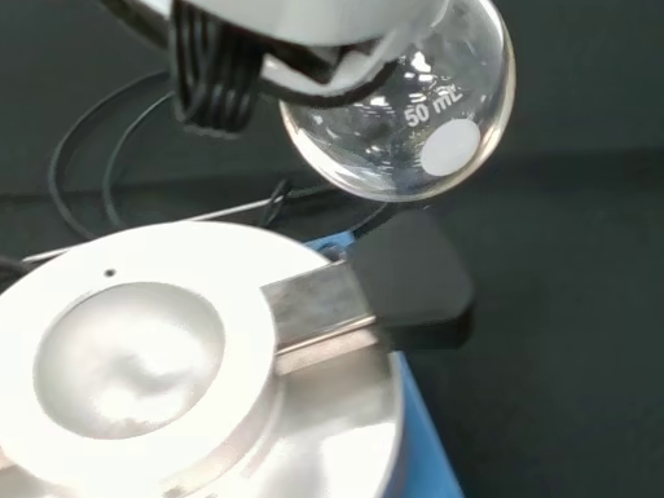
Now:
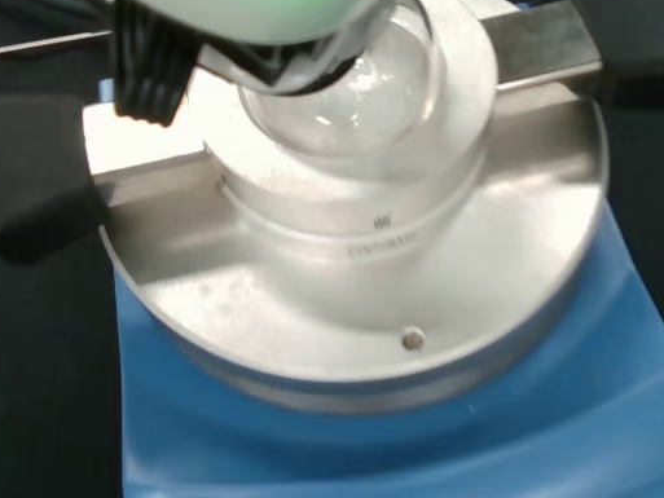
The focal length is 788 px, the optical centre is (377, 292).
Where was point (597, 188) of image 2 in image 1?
[393, 424]
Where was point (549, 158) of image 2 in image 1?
[344, 400]
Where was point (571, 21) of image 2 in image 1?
[344, 281]
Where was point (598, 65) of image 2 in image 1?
[371, 319]
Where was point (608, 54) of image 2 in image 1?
[379, 309]
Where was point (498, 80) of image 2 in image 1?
[278, 346]
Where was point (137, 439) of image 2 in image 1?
out of view
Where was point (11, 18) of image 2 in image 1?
out of view
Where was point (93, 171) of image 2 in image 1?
out of view
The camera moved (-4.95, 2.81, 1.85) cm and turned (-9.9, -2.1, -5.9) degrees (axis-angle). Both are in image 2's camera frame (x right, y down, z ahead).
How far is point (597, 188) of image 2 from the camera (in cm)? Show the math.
Same point in image 1: (393, 424)
Lens distortion: small
Without the rotation = (393, 424) rotated by (9.9, 2.1, 5.9) degrees = (415, 289)
Shift in x = 415 - 597 = -182 px
Pixels from centre = 415 - 377 = 38 px
Depth = (focal length * move right - pixels from centre * move ahead) / shift = (788 * (-4.95) - 38 * 1.85) / (-182) = (-3900.6 - 70.3) / (-182) = -3970.9 / (-182) = 21.8 cm
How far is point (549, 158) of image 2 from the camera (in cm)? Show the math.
Same point in image 1: (344, 400)
Lens distortion: small
Without the rotation = (344, 400) rotated by (9.9, 2.1, 5.9) degrees = (369, 261)
Shift in x = 369 - 549 = -180 px
Pixels from centre = 369 - 377 = -8 px
Depth = (focal length * move right - pixels from centre * move ahead) / shift = (788 * (-4.95) - (-8) * 1.85) / (-180) = (-3900.6 - (-14.8)) / (-180) = -3885.8 / (-180) = 21.6 cm
